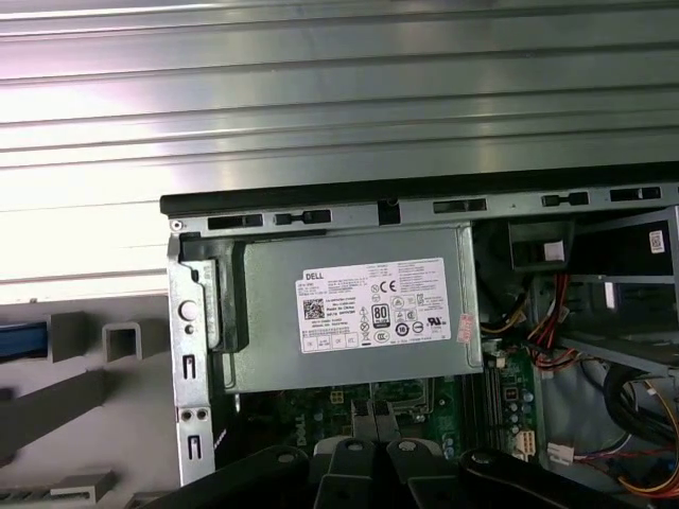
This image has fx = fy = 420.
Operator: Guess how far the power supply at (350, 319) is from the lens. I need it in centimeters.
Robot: Depth: 21.6 cm.
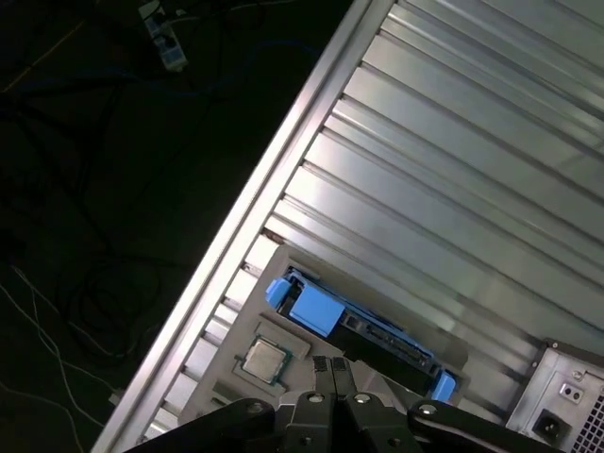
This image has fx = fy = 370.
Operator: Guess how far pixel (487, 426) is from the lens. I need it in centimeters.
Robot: Depth: 10.0 cm.
